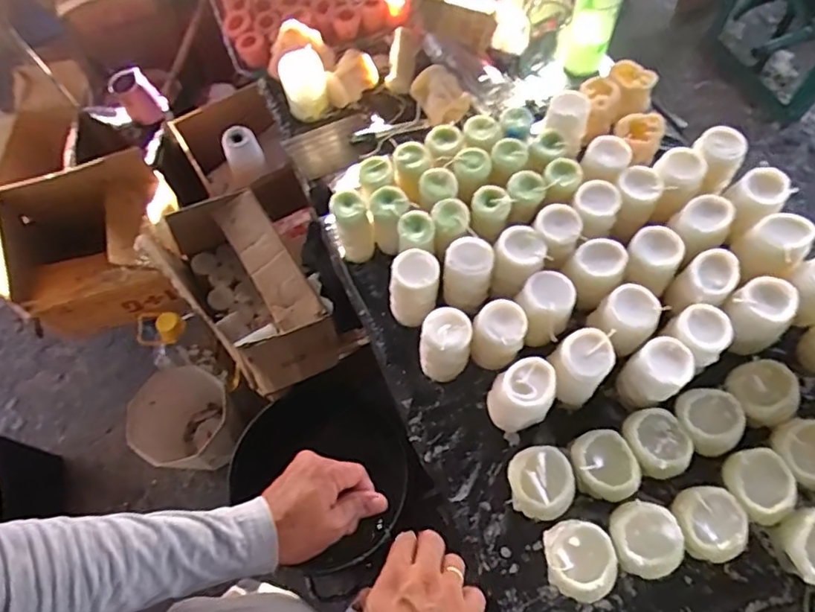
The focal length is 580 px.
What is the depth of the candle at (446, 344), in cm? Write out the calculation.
Endpoints: (445, 306), (445, 382)
Real span ≈ 9.5 cm
Span in the image = 382 - 306 = 76 px
Distance = focal length * real span / span in the image = 580 * 9.5 / 76 = 72.5 cm
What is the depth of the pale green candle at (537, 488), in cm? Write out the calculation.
Endpoints: (541, 445), (541, 521)
Real span ≈ 8.7 cm
Span in the image = 521 - 445 = 76 px
Distance = focal length * real span / span in the image = 580 * 8.7 / 76 = 66.4 cm
